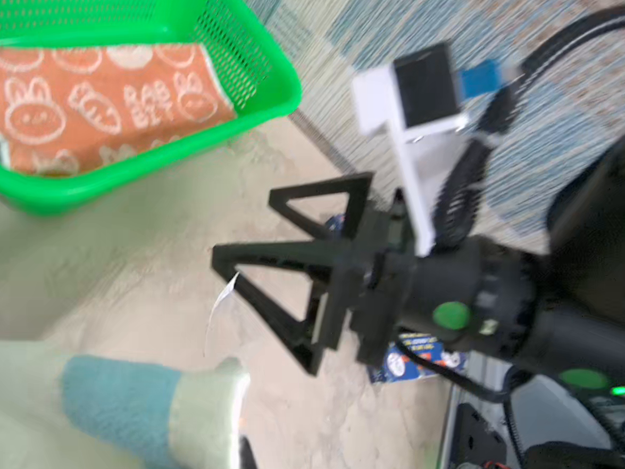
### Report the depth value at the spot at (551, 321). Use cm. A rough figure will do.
20 centimeters

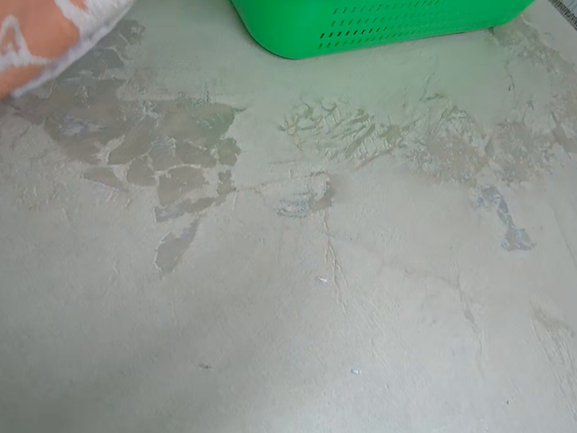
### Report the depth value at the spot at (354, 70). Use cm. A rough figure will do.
34 centimeters

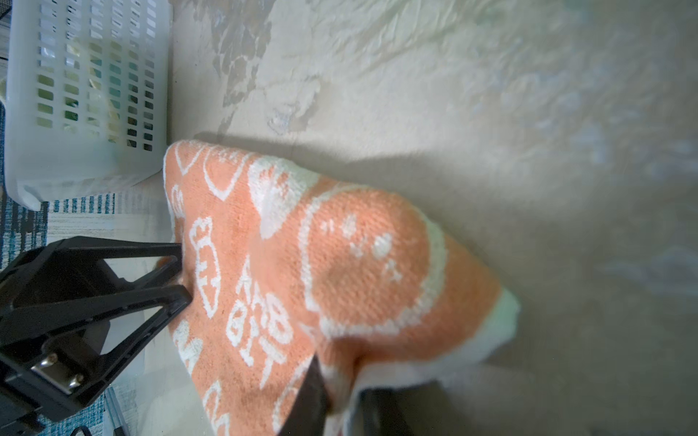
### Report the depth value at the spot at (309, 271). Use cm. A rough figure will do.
8 centimeters

